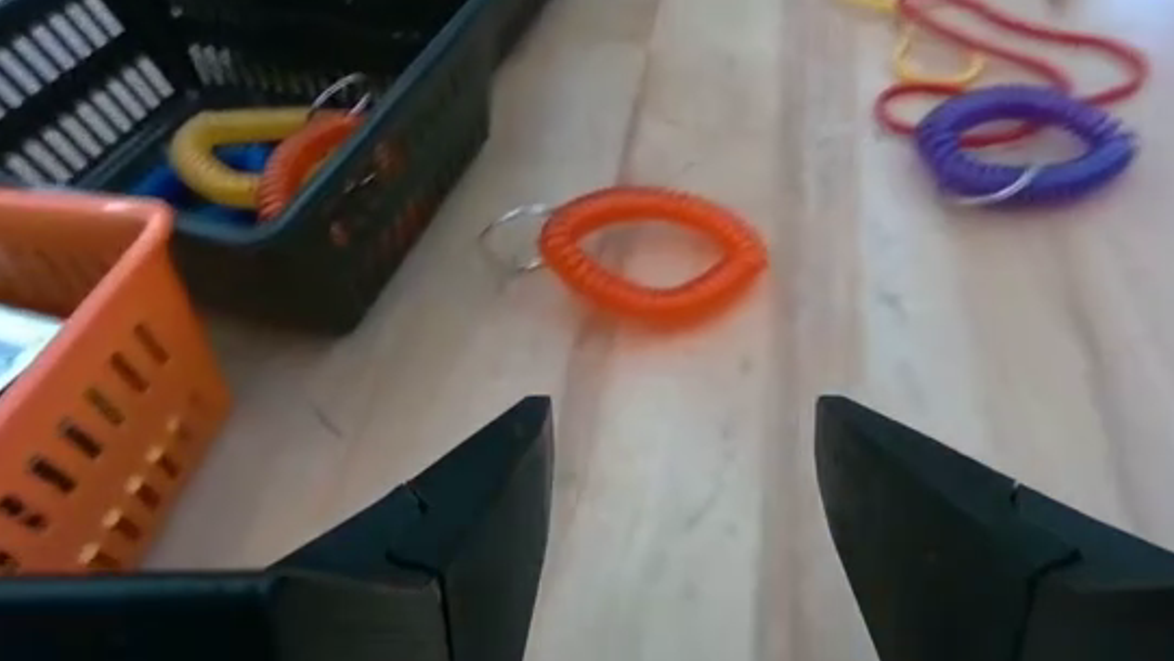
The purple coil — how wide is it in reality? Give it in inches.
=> 2.2
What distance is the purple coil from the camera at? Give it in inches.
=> 7.3
